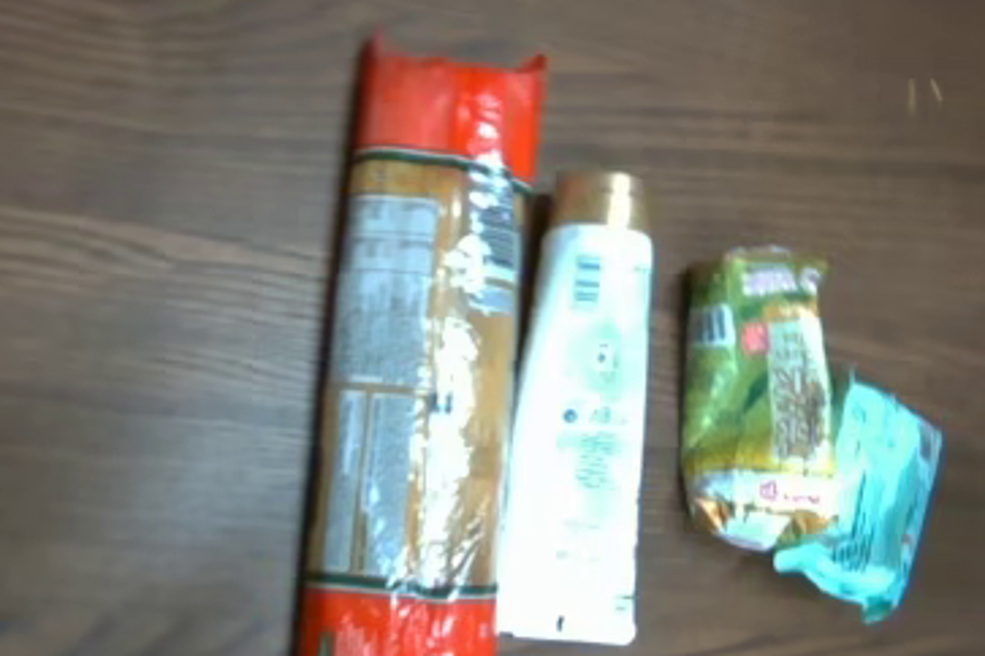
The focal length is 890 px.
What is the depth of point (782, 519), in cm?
41.0
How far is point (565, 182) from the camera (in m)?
0.398
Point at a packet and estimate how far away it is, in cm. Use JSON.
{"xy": [761, 426], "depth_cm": 41.9}
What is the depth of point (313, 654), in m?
0.357
